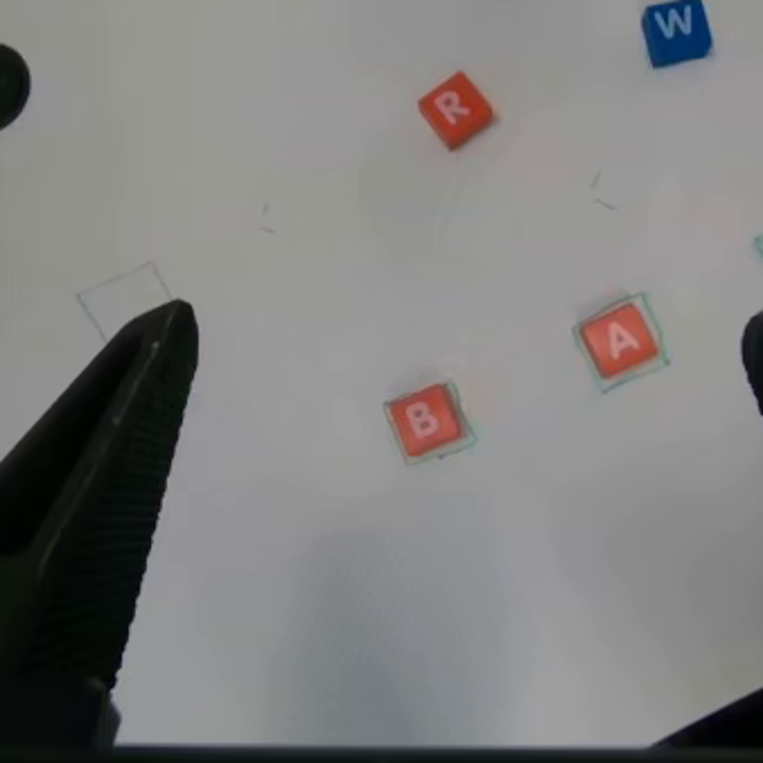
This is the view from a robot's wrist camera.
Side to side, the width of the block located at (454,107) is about 31mm.
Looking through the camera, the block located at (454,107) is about 397mm away.
